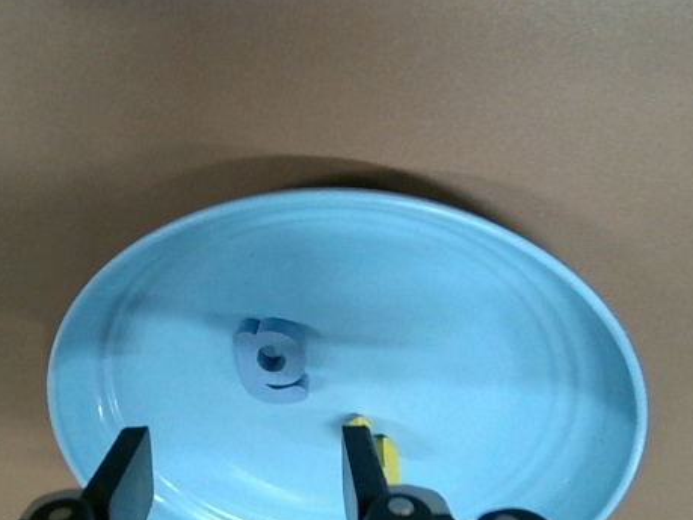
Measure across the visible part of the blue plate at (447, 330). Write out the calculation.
Real size ~ 18.7 cm
Edge pixels: (60, 443), (620, 326)
Apparent size = sqrt((620 - 60)**2 + (443 - 326)**2) = 572 px
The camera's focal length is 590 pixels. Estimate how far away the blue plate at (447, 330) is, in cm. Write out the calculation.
Distance from the camera = focal length * real size / apparent size = 590 * 18.7 / 572 = 19.3 cm
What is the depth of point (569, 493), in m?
0.207
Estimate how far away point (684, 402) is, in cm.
20.1
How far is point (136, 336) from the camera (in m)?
0.202
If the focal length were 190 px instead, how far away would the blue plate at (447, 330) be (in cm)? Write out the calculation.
Distance from the camera = focal length * real size / apparent size = 190 * 18.7 / 572 = 6.2 cm
